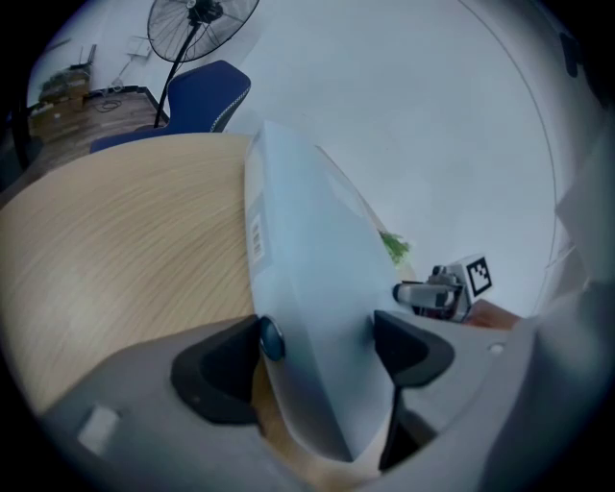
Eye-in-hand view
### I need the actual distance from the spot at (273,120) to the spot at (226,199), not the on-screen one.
796 millimetres

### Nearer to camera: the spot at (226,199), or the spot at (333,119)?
the spot at (226,199)

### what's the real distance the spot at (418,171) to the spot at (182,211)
864 millimetres

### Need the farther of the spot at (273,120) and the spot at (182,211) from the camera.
the spot at (273,120)

